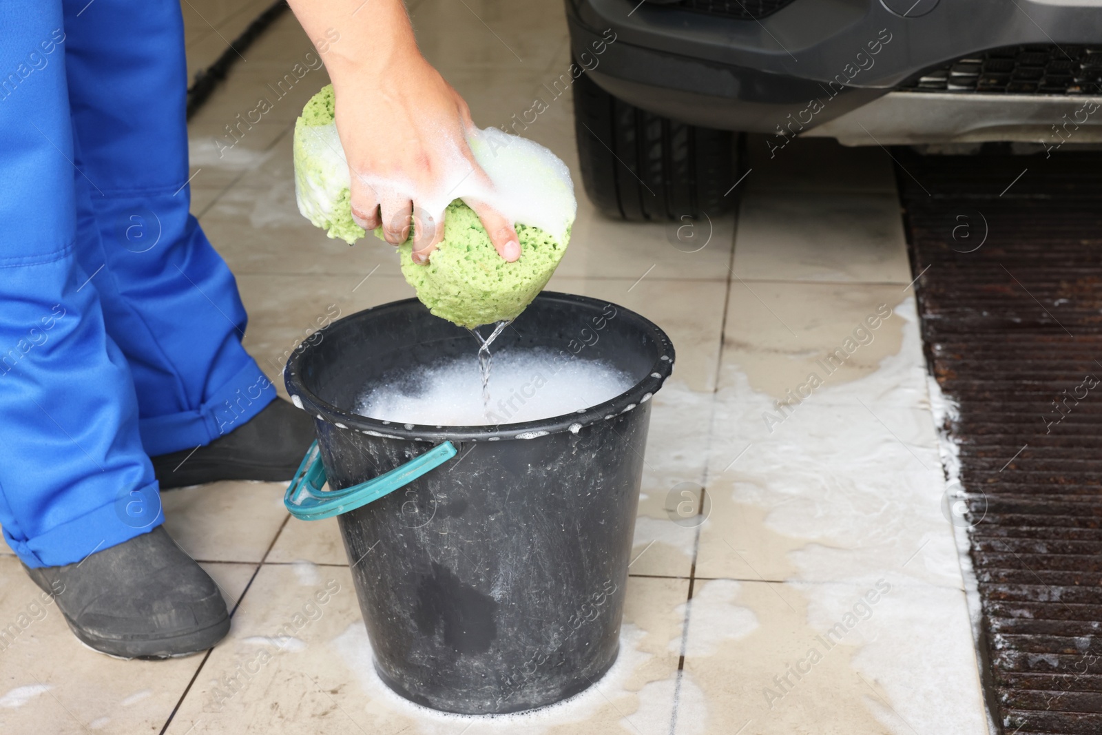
* **camera range to the dark rubber boot at (139, 598):** 1.45 metres
* **the dark rubber boot at (139, 598)_width:** 0.11 metres
* **the green sponge at (464, 239) est. width:** 0.13 metres
* **the black plastic bucket width across:** 0.30 metres
* **the rolled trouser cuff at (94, 529) distance from lens:** 1.45 metres
* **longest extent of the bucket rim:** 0.27 metres
